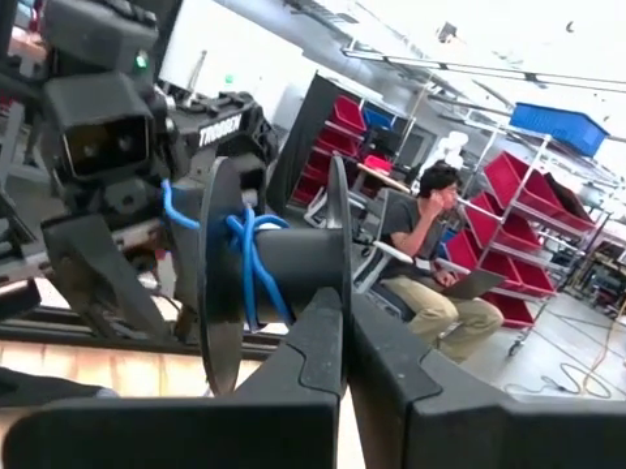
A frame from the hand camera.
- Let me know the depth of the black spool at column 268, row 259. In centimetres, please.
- About 12 cm.
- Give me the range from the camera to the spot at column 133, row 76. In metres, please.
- About 0.25 m.
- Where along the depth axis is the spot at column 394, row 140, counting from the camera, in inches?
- About 199 in.
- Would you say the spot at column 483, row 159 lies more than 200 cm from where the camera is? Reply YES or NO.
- YES.
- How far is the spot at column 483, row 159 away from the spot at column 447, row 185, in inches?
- About 43 in.
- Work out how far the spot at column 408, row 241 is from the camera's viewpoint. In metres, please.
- About 2.51 m.
